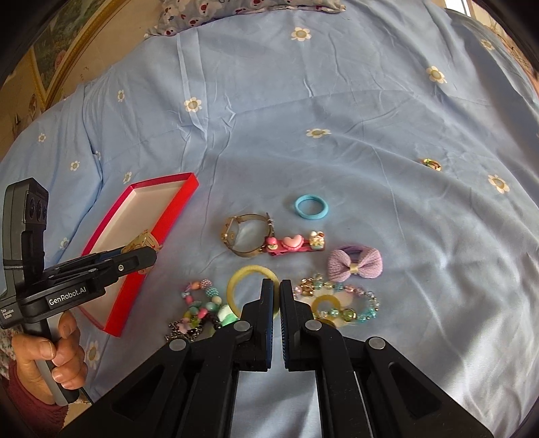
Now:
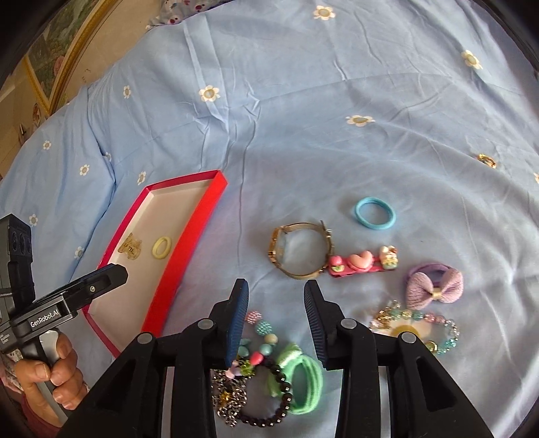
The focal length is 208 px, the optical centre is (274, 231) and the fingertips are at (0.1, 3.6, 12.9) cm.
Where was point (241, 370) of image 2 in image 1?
[190, 324]
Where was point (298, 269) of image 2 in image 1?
[244, 249]
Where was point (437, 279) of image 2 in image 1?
[357, 257]
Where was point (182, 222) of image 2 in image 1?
[157, 215]
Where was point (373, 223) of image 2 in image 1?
[308, 214]
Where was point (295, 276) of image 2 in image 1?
[241, 254]
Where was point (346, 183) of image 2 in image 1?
[292, 184]
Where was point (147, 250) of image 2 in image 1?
[126, 239]
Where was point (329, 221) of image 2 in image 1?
[274, 213]
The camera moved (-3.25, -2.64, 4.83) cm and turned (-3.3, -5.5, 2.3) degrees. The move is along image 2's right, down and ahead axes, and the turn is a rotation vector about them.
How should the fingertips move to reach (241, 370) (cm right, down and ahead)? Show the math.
In image 1: (190, 324)
Lens distortion: too large to triangulate
Depth by eye ≈ 13.0 cm
Right of the camera ≈ -2.5 cm
Down from the camera ≈ 10.5 cm
From the fingertips = (right, down, depth) - fingertips = (-2.5, 10.5, 13.0) - (0.1, 3.6, 12.9) = (-2.6, 6.9, 0.1) cm
Between the fingers? no
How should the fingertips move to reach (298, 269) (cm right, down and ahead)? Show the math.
In image 1: (244, 249)
Lens distortion: small
With the camera's turn undone = (244, 249) rotated by (3.3, 5.5, -2.3) degrees = (265, 238)
Disparity in x = 265 - 298 = -33 px
Pixels from centre = 265 - 274 = -9 px
Depth = (focal length * move right - pixels from centre * move ahead) / disparity = (208 * (-3.25) - (-9) * 4.83) / (-33) = (-676 - (-43.47)) / (-33) = -632.53 / (-33) = 19.2 cm
Right of the camera = (x - centre x) * depth / focal length = (298 - 274) * 19.2 / 208 = 2.2 cm
Down from the camera = (y - centre y) * depth / focal length = (269 - 231) * 19.2 / 208 = 3.5 cm
From the fingertips = (right, down, depth) - fingertips = (2.2, 3.5, 19.2) - (0.1, 3.6, 12.9) = (2.1, -0.1, 6.3) cm
Between the fingers? no
